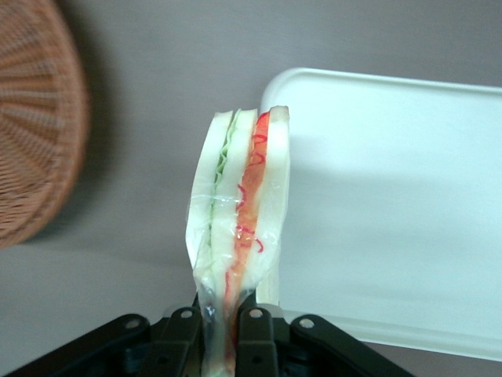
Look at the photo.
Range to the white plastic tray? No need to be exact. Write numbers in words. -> thirty centimetres
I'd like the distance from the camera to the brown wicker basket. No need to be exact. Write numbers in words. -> twenty-eight centimetres
